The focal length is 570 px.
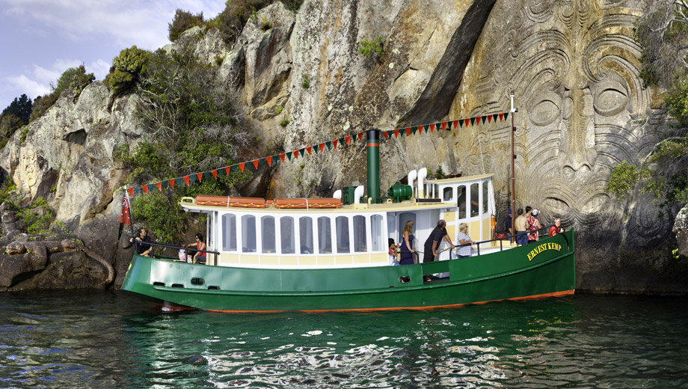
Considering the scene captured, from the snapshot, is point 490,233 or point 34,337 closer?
point 34,337

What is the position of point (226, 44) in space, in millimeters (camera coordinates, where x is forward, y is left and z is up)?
(26719, 5527, 7081)

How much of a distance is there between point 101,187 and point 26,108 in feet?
99.8

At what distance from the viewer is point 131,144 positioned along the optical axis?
907 inches

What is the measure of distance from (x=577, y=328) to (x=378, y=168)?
6.72 meters

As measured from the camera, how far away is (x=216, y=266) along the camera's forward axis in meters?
13.4

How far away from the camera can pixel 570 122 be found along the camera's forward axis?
62.3 feet

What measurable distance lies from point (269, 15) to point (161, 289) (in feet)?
55.3

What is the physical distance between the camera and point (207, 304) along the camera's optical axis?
44.4ft

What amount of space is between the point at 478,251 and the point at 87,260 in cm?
1336

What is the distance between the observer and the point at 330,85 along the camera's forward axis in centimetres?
2364

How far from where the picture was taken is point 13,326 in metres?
12.5

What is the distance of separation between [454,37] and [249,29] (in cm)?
1017

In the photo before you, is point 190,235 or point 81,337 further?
point 190,235

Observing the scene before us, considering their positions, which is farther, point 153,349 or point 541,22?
point 541,22

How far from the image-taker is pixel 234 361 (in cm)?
949

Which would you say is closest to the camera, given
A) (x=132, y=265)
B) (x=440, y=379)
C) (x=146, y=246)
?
(x=440, y=379)

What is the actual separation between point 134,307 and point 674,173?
14914mm

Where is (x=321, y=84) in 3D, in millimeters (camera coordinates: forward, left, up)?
(24203, 976, 4687)

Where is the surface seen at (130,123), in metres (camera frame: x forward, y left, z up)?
(22.94, 8.66, 2.87)

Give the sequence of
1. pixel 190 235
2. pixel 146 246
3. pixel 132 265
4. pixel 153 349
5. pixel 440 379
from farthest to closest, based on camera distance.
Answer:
pixel 190 235 → pixel 146 246 → pixel 132 265 → pixel 153 349 → pixel 440 379

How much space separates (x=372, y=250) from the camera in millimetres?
14055

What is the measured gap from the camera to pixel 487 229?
15.5m
